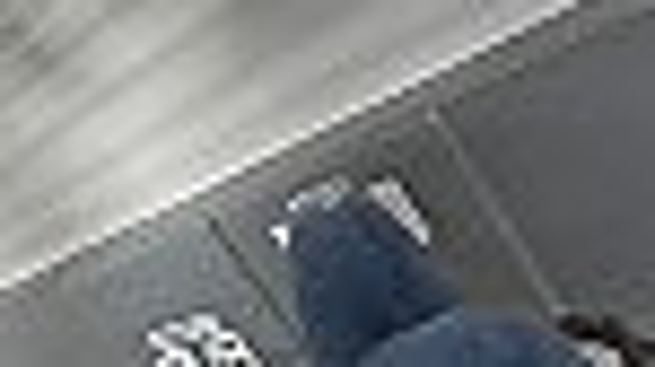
In this photo, does pixel column 563, row 91 lie less than 40 cm from the point the shot was taken from?
A. No B. Yes
Answer: B
Which of pixel column 231, row 187 and pixel column 554, row 48 is at the front, depth-wise?
A. pixel column 231, row 187 B. pixel column 554, row 48
Answer: B
Which object lies further away from the lens, pixel column 21, row 249 or pixel column 449, row 170?
A. pixel column 21, row 249 B. pixel column 449, row 170
Answer: A
How do pixel column 100, row 301 and pixel column 449, row 30 compare, which is closer to the camera?
A. pixel column 449, row 30 B. pixel column 100, row 301
Answer: A
Let me check the distance from pixel column 100, row 301 to pixel column 449, row 170.
A. 12.9 cm B. 7.2 cm C. 40.8 cm D. 22.9 cm
Answer: D
Distance, pixel column 554, row 48 to pixel column 231, row 187?
A. 15.5 cm B. 31.0 cm C. 7.8 cm
Answer: A
How far is pixel column 21, row 249 located from pixel column 449, row 30?
A. 9.7 cm B. 32.2 cm C. 17.7 cm D. 58.6 cm
Answer: B
